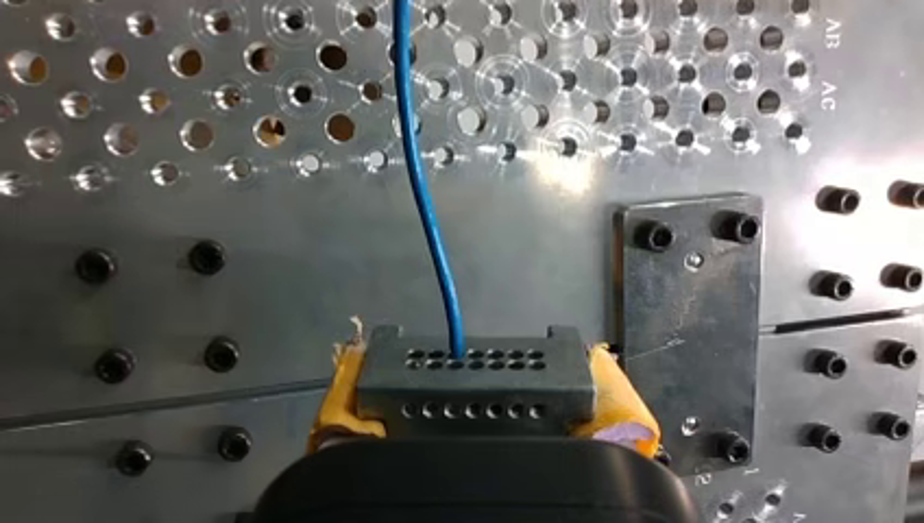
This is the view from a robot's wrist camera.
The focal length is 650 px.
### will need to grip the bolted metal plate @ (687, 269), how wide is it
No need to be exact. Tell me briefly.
Around 0.05 m across.

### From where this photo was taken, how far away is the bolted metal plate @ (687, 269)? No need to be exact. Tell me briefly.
Looks like 0.22 m.

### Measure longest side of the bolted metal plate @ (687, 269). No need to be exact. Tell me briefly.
Somewhere around 0.10 m.

